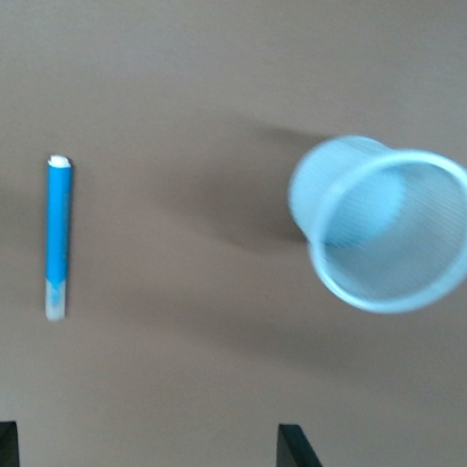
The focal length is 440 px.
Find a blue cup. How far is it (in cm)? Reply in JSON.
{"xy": [392, 221], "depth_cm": 32.2}
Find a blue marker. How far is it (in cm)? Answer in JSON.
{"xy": [59, 165], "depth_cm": 31.0}
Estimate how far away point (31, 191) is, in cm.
32.9
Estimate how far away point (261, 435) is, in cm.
41.6
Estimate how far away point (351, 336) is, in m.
0.37
